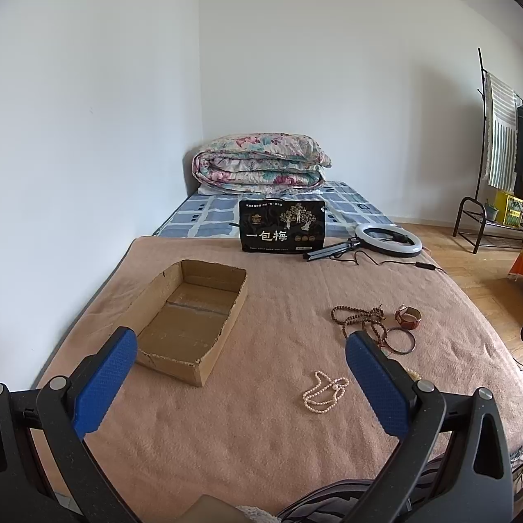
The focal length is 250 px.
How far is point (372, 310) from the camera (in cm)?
47.4
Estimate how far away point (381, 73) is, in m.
1.283
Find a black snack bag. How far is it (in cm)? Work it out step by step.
Location: (275, 226)
Edges: (239, 226), (324, 226)
Size in the image = 324 - 239 = 85 px
Real size ≈ 23.7 cm
Distance from the camera = focal length * real size / size in the image = 250 * 23.7 / 85 = 69.7 cm
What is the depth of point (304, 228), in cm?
68.0
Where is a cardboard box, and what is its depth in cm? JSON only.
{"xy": [181, 319], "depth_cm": 47.9}
